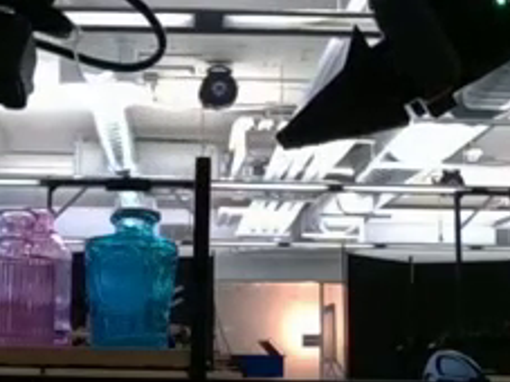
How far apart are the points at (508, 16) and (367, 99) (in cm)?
8.0
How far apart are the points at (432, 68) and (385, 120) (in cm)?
7.7
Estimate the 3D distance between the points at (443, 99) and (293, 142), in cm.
11.5
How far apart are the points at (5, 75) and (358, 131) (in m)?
0.198
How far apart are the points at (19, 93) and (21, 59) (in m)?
0.026
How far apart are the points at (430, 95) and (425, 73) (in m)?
0.010
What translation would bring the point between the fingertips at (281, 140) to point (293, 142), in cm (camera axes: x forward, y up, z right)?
-0.7, -0.3, 0.6
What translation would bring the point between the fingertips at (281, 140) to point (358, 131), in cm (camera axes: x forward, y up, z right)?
-2.9, -0.1, 3.9
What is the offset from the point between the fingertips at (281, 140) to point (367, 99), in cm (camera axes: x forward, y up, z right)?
-3.1, 1.7, 4.4
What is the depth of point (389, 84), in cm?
38.9
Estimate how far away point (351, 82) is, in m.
0.413
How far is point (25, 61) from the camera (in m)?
0.396
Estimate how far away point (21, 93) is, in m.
0.407
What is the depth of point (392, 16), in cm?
33.0
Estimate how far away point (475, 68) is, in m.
0.394
